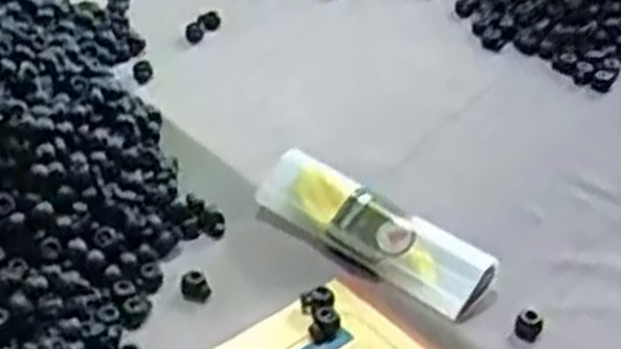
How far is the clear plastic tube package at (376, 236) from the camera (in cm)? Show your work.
Edges: (265, 177), (483, 296)
True size ~ 14.9 cm
Size in the image = sqrt((483 - 265)**2 + (296 - 177)**2) = 248 px
Focal length ~ 1000 px
Depth = focal length * true size / size in the image = 1000 * 14.9 / 248 = 60.1 cm
